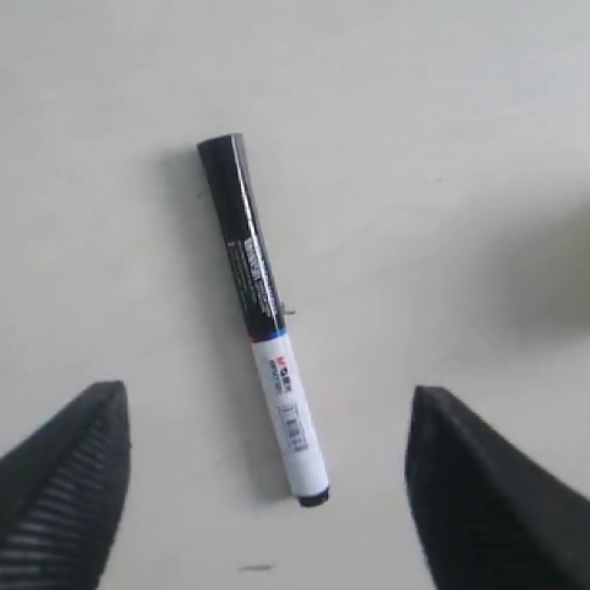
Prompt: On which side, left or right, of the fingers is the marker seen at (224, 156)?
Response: Hmm, left.

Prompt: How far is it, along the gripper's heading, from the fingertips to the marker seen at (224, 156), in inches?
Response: 4.7 inches.

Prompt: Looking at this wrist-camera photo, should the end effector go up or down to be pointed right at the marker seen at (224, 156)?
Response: Up in the wrist-cam view.

